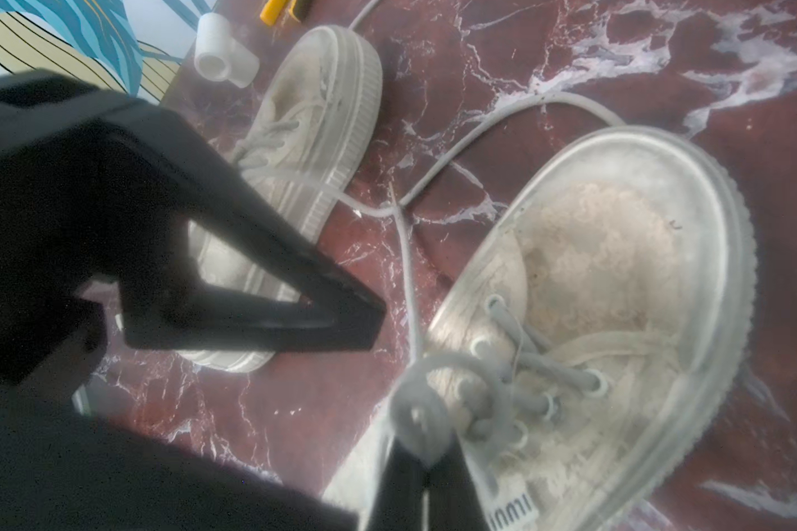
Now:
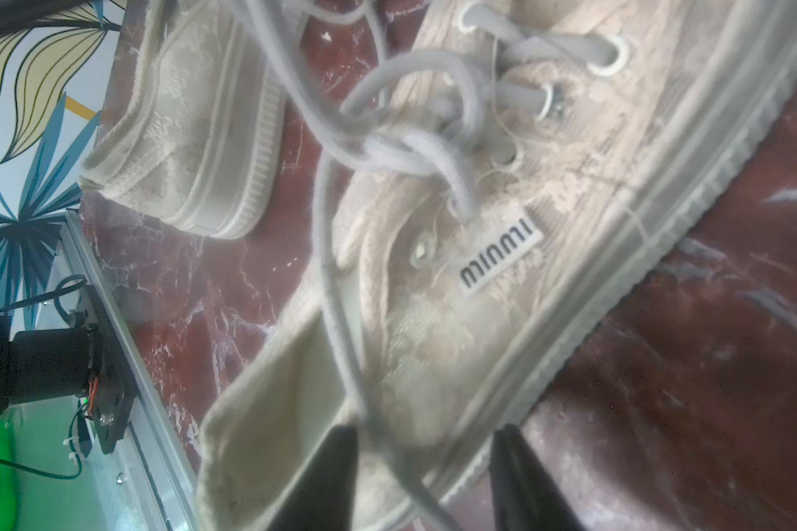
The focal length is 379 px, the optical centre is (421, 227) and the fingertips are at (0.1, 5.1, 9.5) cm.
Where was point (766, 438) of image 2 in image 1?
out of view
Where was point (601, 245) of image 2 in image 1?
[579, 530]
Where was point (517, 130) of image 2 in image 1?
[525, 419]
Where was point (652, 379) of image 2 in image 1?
out of view
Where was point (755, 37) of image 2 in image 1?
[688, 404]
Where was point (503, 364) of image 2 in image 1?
out of view
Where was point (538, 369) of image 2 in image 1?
out of view
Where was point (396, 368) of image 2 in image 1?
out of view
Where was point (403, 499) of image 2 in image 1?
out of view
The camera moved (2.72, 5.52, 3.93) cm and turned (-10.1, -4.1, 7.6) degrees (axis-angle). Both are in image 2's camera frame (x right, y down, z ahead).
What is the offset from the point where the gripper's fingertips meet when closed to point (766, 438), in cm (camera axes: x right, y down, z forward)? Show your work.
Match in image 1: out of view, so can't triangulate
Estimated depth: about 9.8 cm
Right of the camera: about 9.0 cm
Down from the camera: about 5.1 cm
Offset = (right, down, depth) - fingertips = (9.0, 5.1, 9.8) - (0.1, 5.1, 9.5) = (8.9, 0.0, 0.3) cm
Would closing now pinch that exact spot? no
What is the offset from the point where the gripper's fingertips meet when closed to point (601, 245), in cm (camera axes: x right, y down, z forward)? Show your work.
Match in image 1: (579, 530)
Lens distortion: small, but non-square pixels can throw off triangulation
Estimated depth: about 9.0 cm
Right of the camera = (x - centre x) * depth / focal length = (601 - 421) * 9.0 / 379 = 4.3 cm
Down from the camera = (y - centre y) * depth / focal length = (245 - 227) * 9.0 / 379 = 0.4 cm
Offset = (right, down, depth) - fingertips = (4.3, 0.4, 9.0) - (0.1, 5.1, 9.5) = (4.2, -4.7, -0.5) cm
Would closing now pinch that exact spot? no
